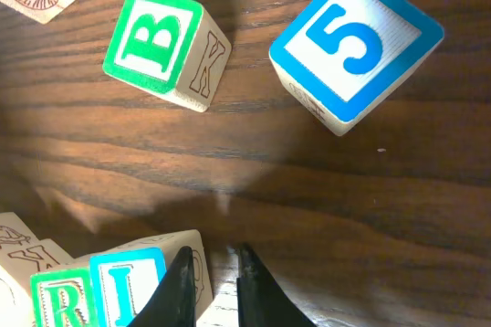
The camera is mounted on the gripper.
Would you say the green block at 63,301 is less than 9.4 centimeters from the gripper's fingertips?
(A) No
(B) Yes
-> (B)
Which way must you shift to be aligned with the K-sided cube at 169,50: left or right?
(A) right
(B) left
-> (B)
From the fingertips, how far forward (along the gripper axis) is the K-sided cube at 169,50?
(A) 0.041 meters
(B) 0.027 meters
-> (B)
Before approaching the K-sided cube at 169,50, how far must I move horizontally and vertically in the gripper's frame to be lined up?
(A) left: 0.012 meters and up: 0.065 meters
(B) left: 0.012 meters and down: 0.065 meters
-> (A)
